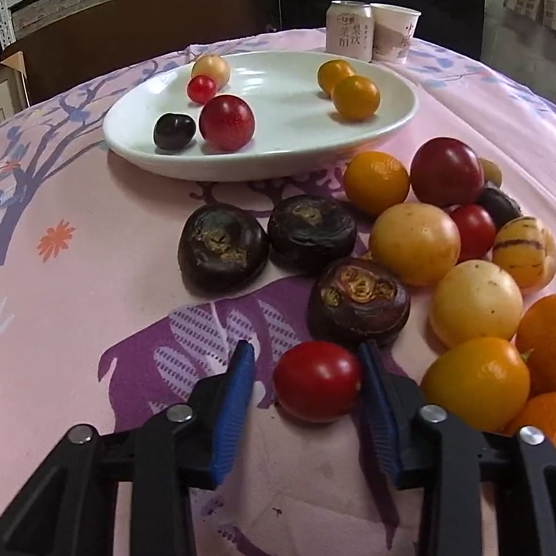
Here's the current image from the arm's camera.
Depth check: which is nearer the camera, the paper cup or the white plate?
the white plate

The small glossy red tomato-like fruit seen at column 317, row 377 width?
2.9 centimetres

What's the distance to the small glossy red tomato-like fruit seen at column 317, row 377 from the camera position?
10.3 centimetres

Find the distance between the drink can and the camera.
34.2 centimetres

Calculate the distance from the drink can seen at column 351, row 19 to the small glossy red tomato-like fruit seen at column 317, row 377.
42.9 centimetres

